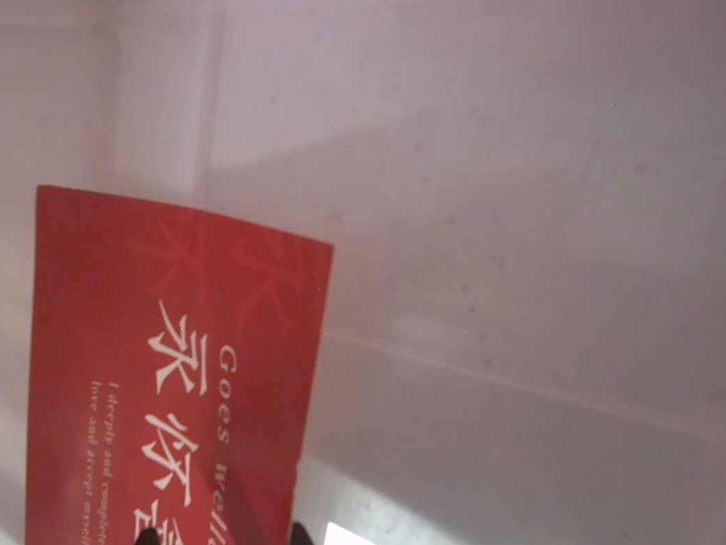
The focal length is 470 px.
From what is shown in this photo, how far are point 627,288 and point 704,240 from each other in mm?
11

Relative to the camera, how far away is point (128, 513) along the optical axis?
0.11 metres

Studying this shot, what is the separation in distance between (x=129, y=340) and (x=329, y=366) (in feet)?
0.16

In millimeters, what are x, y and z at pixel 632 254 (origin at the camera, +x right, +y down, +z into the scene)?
(42, -3, 93)

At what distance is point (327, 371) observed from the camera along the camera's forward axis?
109 mm

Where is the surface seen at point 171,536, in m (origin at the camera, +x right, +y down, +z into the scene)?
(-0.048, 0.062, 0.107)

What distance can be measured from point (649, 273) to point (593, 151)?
2.1 centimetres

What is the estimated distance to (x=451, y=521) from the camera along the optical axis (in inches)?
4.15

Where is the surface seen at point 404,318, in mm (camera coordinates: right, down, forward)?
(7, 9, 103)

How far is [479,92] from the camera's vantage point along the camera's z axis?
0.09 meters

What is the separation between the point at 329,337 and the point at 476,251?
0.03 meters

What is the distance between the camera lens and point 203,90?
10.6 centimetres

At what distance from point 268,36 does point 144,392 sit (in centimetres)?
8.3

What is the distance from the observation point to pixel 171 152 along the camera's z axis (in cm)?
11.1

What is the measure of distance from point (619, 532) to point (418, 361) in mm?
42

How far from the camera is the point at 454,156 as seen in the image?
9.7cm

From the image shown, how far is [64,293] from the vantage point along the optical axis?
0.11 m

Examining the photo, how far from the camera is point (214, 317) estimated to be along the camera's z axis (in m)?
0.10
